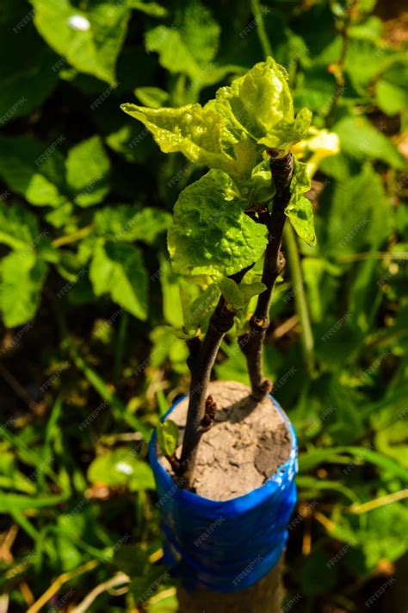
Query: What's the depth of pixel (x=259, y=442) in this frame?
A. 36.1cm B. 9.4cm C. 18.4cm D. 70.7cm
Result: A
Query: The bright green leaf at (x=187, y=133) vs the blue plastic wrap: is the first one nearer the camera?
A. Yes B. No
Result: A
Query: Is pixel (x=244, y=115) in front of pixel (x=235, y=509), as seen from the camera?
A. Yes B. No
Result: A
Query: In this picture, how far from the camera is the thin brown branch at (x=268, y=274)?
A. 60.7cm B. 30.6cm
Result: B
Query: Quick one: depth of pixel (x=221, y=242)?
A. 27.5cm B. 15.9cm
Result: A
